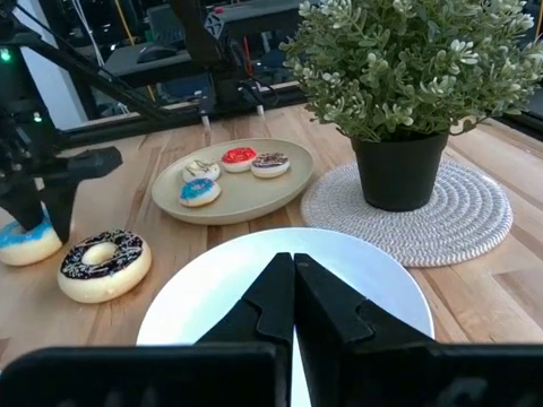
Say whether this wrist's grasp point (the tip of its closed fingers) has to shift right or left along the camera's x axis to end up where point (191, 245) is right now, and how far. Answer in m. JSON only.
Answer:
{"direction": "left", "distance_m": 0.089}

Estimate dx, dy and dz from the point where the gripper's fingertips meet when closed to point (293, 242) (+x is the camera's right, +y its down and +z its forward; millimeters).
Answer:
(12, 15, 212)

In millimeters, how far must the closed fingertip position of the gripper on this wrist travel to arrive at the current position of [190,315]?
192

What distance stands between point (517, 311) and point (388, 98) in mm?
170

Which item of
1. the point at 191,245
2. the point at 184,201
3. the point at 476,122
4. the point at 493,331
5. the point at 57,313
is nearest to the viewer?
the point at 493,331

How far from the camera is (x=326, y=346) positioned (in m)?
0.069

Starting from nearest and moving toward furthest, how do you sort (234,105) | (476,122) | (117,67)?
(476,122), (234,105), (117,67)

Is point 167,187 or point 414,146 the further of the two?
point 167,187

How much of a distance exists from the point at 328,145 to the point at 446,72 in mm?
291

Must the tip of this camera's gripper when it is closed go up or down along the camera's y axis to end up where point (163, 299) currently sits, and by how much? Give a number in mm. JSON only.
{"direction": "down", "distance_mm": 54}

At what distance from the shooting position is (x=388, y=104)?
0.262 m

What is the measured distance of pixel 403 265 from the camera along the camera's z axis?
0.300 meters

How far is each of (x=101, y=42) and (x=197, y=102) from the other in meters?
3.062

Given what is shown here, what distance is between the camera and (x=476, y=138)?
1.593 feet

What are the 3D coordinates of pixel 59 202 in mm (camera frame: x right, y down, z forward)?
(-220, -1, 372)

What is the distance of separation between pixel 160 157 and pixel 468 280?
483 mm

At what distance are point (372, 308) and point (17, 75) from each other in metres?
0.393

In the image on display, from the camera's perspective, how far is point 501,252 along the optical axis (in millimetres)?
302

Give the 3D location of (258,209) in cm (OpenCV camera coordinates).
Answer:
(-1.4, 0.6, 37.7)

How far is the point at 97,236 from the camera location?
1.176 feet

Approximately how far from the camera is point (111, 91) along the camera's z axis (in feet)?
2.425

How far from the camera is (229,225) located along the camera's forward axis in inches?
15.55

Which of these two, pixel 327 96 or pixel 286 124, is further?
pixel 286 124

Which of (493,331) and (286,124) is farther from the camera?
(286,124)

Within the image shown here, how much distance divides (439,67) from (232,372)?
0.267 meters

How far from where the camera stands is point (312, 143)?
0.558m

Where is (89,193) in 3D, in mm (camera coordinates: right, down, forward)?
(-264, -14, 524)
